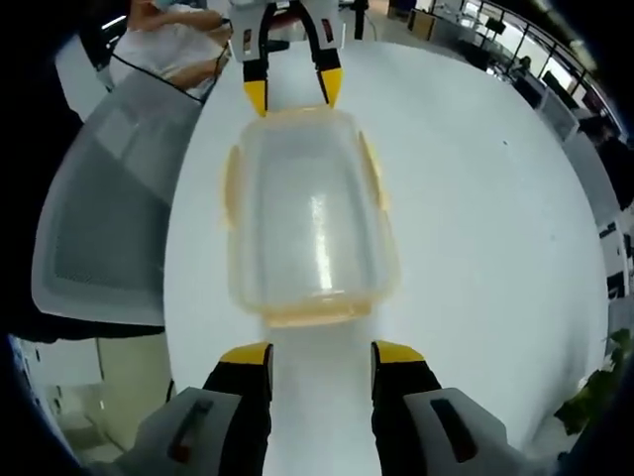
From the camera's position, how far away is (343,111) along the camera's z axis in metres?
0.270

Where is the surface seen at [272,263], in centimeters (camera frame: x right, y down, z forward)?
(-4.7, 1.9, 20.1)

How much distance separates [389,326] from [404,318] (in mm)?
17

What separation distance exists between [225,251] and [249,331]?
8.6 cm

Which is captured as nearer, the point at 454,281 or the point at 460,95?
the point at 454,281

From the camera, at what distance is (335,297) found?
7.45 inches

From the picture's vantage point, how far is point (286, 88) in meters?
0.297

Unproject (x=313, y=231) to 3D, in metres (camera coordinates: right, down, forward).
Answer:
(-0.008, -0.013, 0.210)

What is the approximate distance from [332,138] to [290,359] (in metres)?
0.260

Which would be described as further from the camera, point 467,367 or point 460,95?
point 460,95

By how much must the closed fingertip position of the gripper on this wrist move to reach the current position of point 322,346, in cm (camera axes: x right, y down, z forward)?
(-1.0, 3.8, 4.7)

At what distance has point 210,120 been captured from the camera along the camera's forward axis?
0.915 feet

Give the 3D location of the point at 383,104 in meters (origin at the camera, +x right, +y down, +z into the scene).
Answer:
(0.103, -0.229, 0.279)

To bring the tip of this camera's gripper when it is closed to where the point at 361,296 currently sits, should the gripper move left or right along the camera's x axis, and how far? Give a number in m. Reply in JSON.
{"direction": "right", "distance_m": 0.026}

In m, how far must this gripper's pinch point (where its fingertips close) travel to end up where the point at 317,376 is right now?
0.078

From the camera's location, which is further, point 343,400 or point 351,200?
point 351,200

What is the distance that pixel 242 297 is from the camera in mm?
191

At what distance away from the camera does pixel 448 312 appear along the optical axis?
0.180 meters

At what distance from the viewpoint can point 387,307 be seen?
18.5 centimetres

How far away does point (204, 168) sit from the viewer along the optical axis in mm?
243

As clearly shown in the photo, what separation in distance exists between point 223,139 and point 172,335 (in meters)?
0.272

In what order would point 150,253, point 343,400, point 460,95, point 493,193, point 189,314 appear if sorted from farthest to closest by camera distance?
point 460,95 > point 493,193 > point 150,253 > point 189,314 > point 343,400

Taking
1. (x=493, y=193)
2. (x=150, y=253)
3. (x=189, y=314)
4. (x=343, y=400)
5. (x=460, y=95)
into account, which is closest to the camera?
(x=343, y=400)

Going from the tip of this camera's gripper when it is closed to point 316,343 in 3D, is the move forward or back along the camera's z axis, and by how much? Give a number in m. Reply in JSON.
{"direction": "forward", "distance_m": 0.048}

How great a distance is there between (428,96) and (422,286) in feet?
1.198

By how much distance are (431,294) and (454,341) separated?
0.061 metres

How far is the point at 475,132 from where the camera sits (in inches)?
10.56
